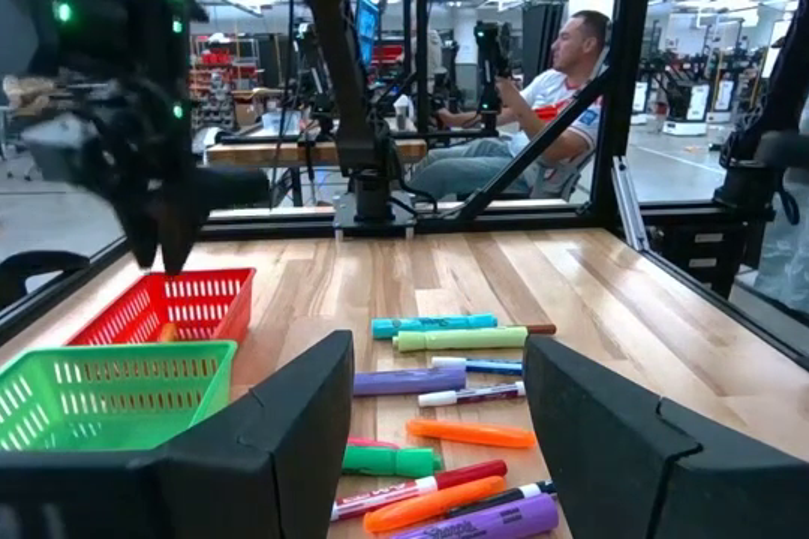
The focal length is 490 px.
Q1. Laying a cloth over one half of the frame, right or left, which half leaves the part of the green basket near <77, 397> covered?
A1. Left.

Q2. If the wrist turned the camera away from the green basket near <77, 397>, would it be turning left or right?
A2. Right.

